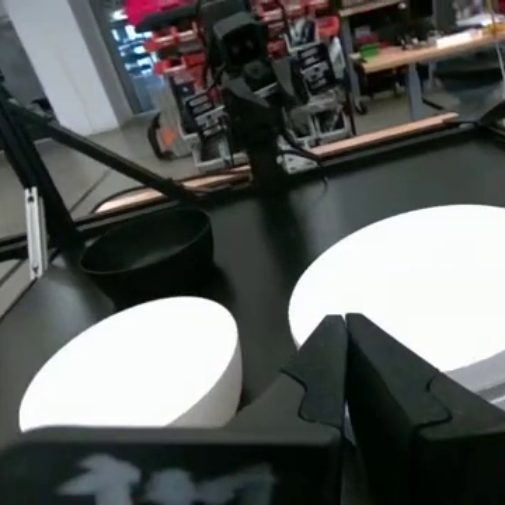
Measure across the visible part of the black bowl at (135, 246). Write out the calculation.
True size ≈ 15.5 cm
Edge pixels: (87, 273), (211, 243)
Size in pixels = √((211 − 87)² + (273 − 243)²) = 128 px
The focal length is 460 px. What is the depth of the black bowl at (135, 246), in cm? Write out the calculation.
Distance from the camera = focal length × true size ÷ size in pixels = 460 × 15.5 ÷ 128 = 55.7 cm
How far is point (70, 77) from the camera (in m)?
4.616
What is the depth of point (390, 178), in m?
0.670
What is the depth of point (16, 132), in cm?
67.6
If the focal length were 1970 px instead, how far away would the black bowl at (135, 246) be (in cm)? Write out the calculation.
Distance from the camera = focal length × true size ÷ size in pixels = 1970 × 15.5 ÷ 128 = 238.6 cm
